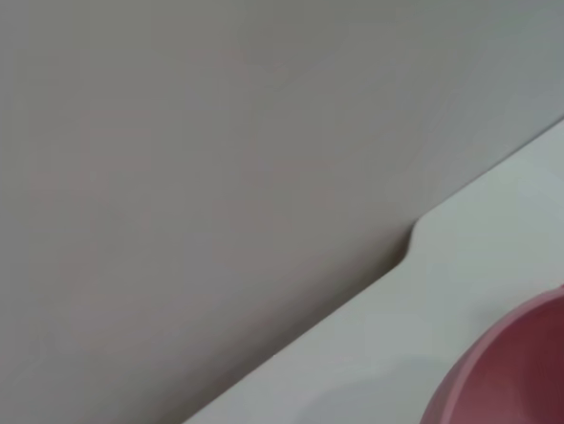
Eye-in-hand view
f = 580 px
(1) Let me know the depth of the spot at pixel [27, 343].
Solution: 10.6 inches
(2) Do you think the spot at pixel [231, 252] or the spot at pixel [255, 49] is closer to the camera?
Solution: the spot at pixel [255, 49]
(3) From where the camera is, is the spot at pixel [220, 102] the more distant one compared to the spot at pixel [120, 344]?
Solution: no
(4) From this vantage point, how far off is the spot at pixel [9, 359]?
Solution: 10.5 inches
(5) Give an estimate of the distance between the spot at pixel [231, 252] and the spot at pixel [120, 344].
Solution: 3.1 inches
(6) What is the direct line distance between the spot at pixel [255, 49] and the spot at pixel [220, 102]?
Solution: 1.1 inches
